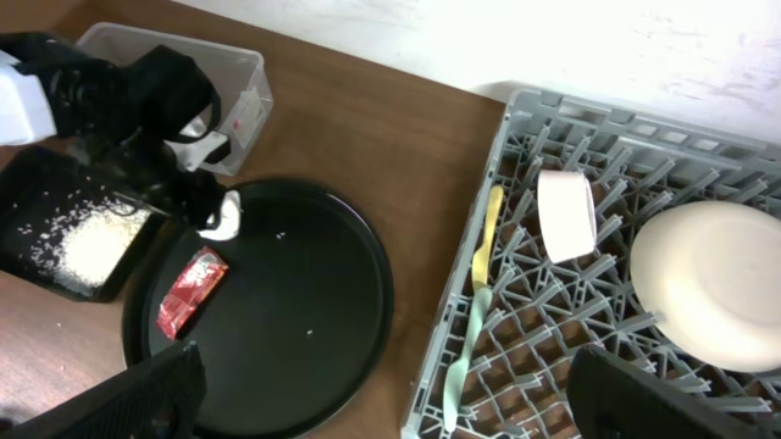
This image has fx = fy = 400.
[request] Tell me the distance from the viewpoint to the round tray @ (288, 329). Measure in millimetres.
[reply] around 528 millimeters
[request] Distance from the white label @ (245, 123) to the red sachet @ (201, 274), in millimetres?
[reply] around 238 millimeters
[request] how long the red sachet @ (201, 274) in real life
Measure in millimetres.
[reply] around 121 millimeters
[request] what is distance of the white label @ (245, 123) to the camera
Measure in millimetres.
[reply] around 613 millimeters
